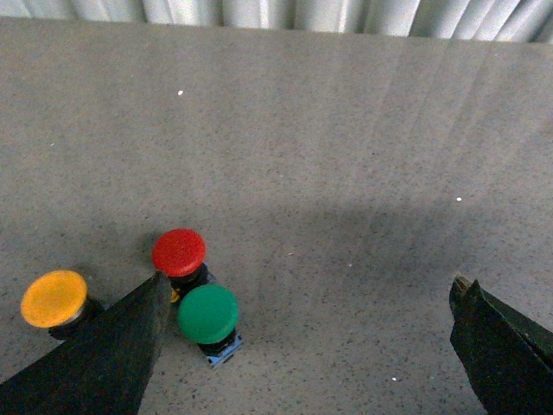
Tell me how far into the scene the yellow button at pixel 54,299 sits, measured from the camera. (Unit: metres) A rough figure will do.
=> about 0.21 m
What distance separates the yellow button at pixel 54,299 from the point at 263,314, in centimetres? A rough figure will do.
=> about 15 cm
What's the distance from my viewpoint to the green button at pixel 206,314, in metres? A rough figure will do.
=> about 0.21 m
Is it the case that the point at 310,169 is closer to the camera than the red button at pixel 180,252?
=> no
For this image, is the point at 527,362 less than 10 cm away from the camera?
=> yes
